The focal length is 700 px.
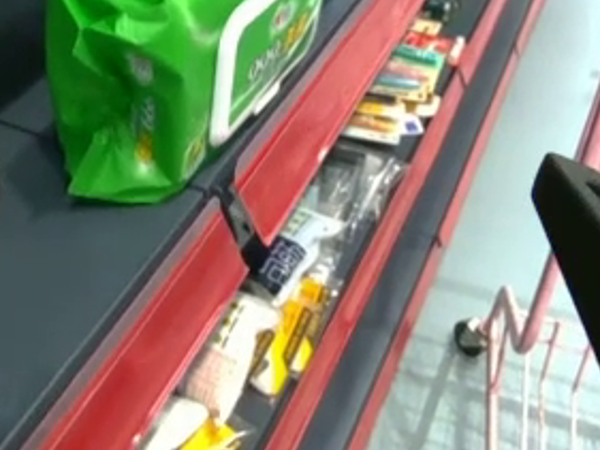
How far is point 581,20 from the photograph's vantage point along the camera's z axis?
2262 millimetres

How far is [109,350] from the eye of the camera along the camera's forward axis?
0.28 m

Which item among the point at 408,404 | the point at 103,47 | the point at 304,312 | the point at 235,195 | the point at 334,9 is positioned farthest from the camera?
the point at 408,404

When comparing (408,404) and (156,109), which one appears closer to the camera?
(156,109)

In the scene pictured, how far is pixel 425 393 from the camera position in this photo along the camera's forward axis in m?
1.33

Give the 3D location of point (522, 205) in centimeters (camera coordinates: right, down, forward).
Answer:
(49.7, -4.5, 168.2)

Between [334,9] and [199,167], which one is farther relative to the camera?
[334,9]

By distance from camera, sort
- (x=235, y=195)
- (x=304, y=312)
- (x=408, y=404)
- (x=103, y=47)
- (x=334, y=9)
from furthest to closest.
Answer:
(x=408, y=404) → (x=304, y=312) → (x=334, y=9) → (x=235, y=195) → (x=103, y=47)

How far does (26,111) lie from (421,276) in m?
1.07

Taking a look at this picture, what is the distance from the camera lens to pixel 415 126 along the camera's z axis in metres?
1.07

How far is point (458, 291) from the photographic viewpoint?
149.6cm

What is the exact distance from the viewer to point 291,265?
0.74m

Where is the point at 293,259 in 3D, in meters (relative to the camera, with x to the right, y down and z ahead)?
(-0.007, 0.035, 0.742)

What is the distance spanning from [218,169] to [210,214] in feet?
0.10

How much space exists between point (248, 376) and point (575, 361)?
0.89 meters

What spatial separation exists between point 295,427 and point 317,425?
384 millimetres

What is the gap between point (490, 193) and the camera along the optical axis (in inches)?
66.77

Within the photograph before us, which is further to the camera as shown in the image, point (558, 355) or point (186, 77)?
point (558, 355)

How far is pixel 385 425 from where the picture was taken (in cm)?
126.9

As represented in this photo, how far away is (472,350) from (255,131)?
3.640 feet

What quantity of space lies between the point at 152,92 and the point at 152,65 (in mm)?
17

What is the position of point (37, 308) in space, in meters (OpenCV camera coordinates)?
(-0.108, 0.034, 0.288)

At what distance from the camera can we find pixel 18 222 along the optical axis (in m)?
0.32
